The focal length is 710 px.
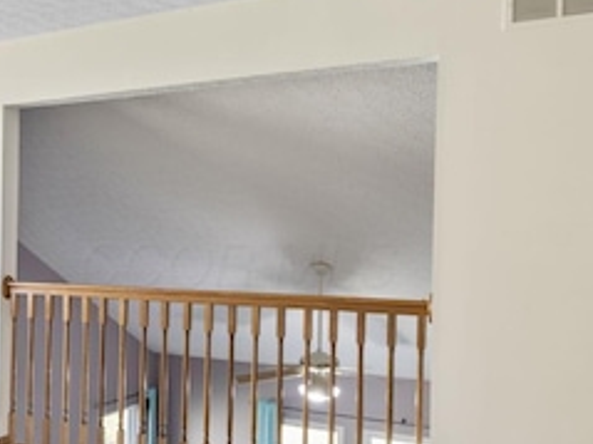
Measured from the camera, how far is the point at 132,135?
4.54 m

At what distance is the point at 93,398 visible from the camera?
6.75m

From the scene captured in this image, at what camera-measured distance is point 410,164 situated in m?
4.06

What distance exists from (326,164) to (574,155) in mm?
1896

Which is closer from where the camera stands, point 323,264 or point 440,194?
point 440,194

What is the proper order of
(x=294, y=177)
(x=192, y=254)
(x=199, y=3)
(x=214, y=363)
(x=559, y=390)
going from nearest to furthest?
(x=559, y=390), (x=199, y=3), (x=294, y=177), (x=192, y=254), (x=214, y=363)

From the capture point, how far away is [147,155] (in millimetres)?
4662

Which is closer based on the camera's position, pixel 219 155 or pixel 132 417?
pixel 219 155

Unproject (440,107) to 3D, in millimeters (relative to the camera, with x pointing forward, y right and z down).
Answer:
(2722, 522, -418)

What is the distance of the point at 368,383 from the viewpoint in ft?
22.4

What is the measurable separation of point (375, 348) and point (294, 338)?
84cm

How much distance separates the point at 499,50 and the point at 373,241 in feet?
7.63

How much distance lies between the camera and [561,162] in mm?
2549

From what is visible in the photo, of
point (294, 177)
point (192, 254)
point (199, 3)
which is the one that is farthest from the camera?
point (192, 254)

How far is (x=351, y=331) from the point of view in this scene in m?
5.85

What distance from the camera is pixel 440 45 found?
8.99ft

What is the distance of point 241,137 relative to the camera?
425 cm

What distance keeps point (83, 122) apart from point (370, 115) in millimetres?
1946

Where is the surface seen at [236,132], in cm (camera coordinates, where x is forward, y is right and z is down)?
(421, -37, -52)

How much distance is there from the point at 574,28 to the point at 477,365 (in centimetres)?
122

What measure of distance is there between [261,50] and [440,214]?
1.03m

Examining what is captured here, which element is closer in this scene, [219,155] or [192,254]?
[219,155]

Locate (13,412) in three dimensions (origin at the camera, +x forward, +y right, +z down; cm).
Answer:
(361, -152, 102)
